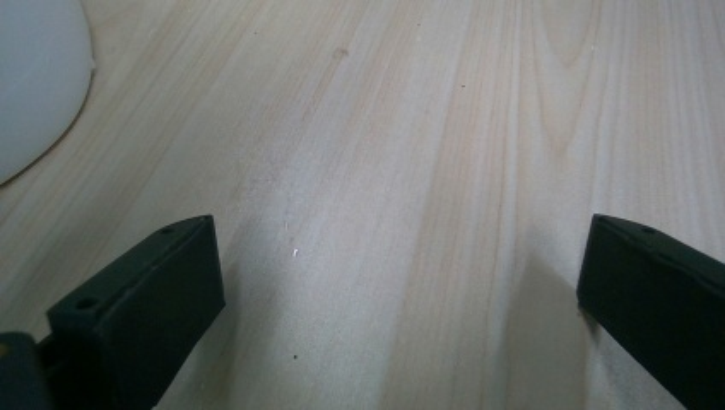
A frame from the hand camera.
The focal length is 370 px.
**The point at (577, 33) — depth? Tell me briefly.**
I'd say 144 mm.

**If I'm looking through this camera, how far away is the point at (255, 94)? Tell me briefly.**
Looks like 128 mm.

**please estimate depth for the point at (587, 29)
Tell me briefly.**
It's about 145 mm away.

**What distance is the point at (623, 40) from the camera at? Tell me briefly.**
It's 143 mm away.

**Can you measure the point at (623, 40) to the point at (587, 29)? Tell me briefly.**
Roughly 14 mm in a straight line.

